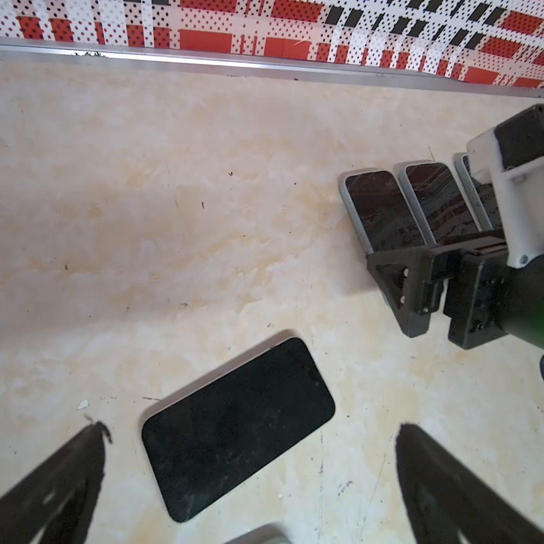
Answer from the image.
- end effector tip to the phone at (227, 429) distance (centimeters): 15.5
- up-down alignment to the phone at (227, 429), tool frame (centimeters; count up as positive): -12.0
